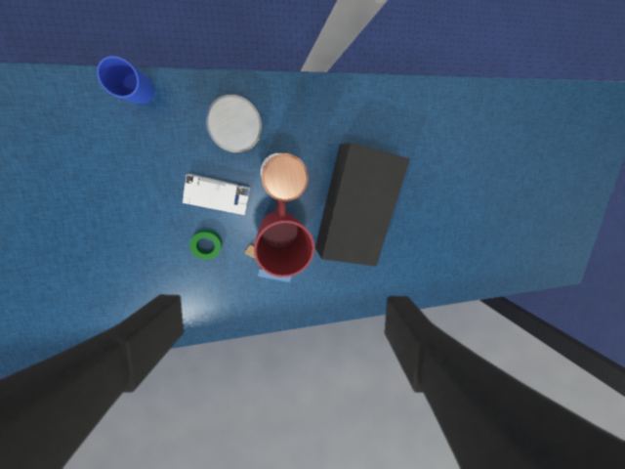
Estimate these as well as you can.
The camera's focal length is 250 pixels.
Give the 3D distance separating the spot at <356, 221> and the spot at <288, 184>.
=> Approx. 16.3 centimetres.
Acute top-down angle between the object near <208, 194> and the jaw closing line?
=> Approx. 14 deg.
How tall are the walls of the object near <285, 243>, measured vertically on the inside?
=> Approx. 10.6 centimetres.
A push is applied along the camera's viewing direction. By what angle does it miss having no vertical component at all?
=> Approx. 69 deg.
